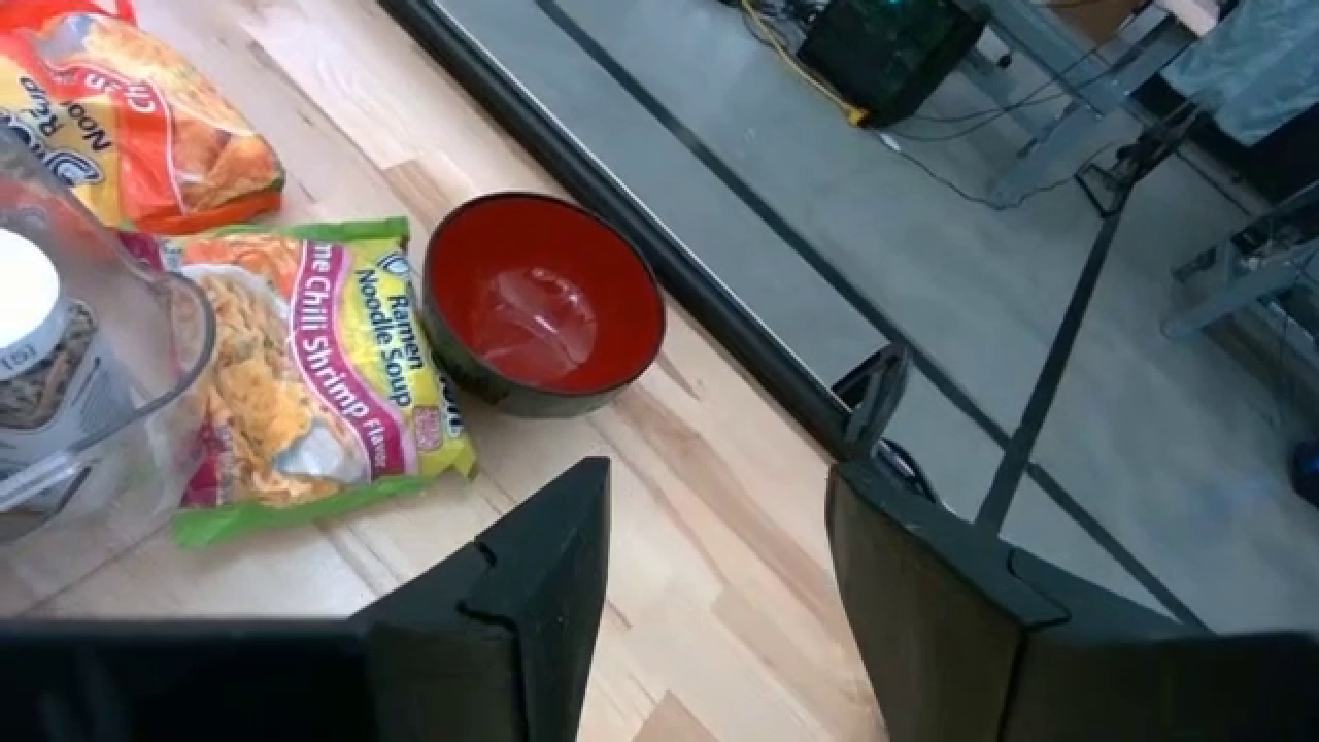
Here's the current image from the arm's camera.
[request] How far back from the lens is the green chili shrimp ramen packet located at <310, 372>? A rough figure will do.
[reply] 11 inches
[request] Please tell me the depth of the orange noodle packet located at <143, 124> as seen from the camera. A rough figure will do.
[reply] 12 inches
[request] I'd like to know the width of the red bowl located at <540, 306>. A rough figure will do.
[reply] 5 inches
[request] Guess how far the red bowl located at <540, 306> is from the lens. A rough figure will do.
[reply] 13 inches
[request] Work out how far the green chili shrimp ramen packet located at <310, 372> is from the orange noodle packet located at <143, 124>. A rough figure will do.
[reply] 6 inches
